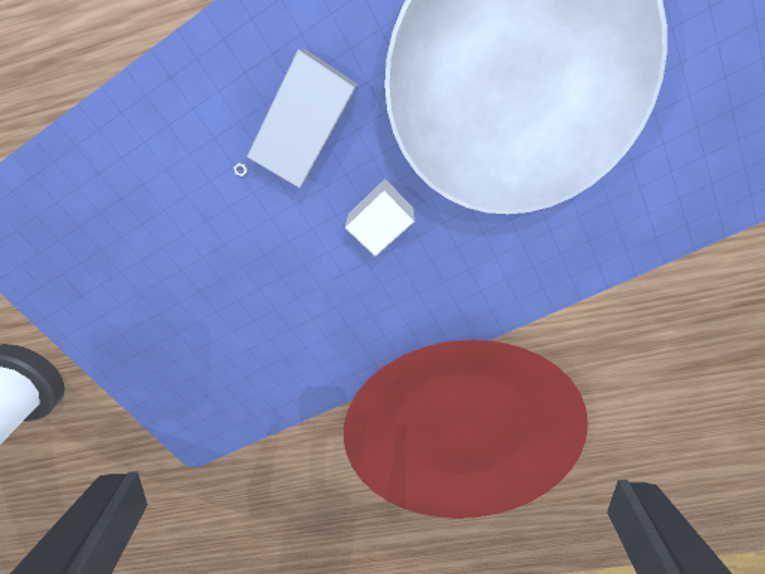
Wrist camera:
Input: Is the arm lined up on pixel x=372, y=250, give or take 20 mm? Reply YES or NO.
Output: NO
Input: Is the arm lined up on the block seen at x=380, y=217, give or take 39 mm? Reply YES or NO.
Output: YES
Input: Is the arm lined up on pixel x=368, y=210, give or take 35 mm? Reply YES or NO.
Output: YES
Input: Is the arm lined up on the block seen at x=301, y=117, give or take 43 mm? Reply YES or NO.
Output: NO
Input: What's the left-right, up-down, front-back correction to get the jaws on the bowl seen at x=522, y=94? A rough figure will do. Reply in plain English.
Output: The gripper-frame move from the fingertips to the bowl seen at x=522, y=94 is 105 mm to the right, 63 mm up and 306 mm forward.
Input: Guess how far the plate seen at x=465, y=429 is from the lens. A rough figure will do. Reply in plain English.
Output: Seen from the camera, the plate seen at x=465, y=429 lies at a depth of 515 mm.
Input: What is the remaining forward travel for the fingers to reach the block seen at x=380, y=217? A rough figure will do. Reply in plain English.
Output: The forward distance from the fingertips along the tool axis to the block seen at x=380, y=217 is 276 mm.
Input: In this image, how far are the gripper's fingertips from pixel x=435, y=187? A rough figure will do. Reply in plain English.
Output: From the fingertips, the distance to pixel x=435, y=187 comes to 272 mm.
